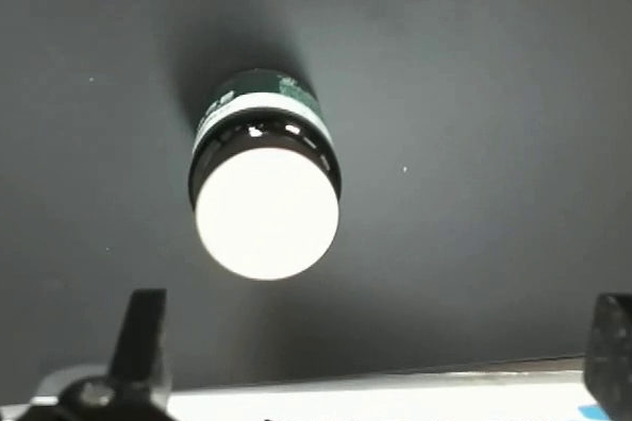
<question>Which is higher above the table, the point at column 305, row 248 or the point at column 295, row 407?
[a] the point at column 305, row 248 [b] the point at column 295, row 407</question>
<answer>a</answer>
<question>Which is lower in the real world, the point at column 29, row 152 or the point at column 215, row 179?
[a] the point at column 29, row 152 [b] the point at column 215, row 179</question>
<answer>a</answer>
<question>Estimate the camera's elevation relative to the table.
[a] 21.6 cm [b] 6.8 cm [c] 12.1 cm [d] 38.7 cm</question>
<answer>d</answer>
